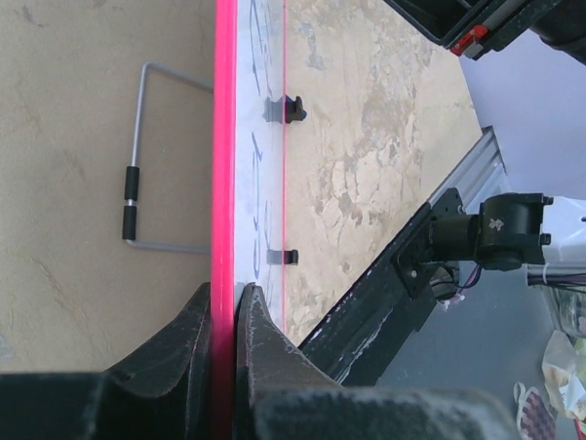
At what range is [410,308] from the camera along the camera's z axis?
57.2 centimetres

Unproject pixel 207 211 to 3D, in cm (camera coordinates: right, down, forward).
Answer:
(-7.7, -0.8, 36.8)

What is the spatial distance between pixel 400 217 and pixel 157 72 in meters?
0.370

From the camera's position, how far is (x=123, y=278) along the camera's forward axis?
310 mm

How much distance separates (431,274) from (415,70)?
0.298 metres

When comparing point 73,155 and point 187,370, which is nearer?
point 187,370

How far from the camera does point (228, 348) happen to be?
102 millimetres

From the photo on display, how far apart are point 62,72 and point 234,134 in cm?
25.4

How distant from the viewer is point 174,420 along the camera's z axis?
6.1 cm

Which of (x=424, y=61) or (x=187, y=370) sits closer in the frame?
(x=187, y=370)

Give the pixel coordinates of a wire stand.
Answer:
(135,162)

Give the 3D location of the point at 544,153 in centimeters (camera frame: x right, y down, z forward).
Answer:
(43.3, -11.5, 76.7)

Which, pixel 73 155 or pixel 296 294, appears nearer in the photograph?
pixel 73 155

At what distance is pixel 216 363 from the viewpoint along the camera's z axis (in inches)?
3.95

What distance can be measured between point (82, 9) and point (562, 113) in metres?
0.723

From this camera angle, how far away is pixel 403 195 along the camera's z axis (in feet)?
1.935

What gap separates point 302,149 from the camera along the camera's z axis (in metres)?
0.461

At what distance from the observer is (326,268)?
471 mm
